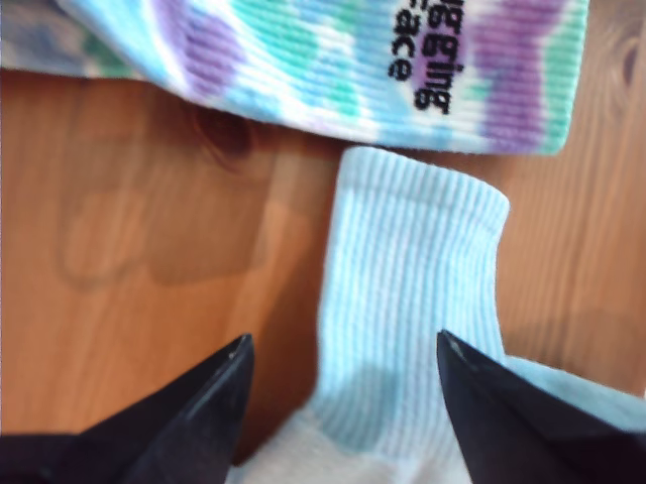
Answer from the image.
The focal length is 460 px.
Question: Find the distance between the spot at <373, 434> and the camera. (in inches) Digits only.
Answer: 5.3

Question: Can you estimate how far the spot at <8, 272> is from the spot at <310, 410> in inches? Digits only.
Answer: 4.4

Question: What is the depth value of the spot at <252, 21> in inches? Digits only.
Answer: 5.9

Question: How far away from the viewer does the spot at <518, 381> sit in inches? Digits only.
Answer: 3.9

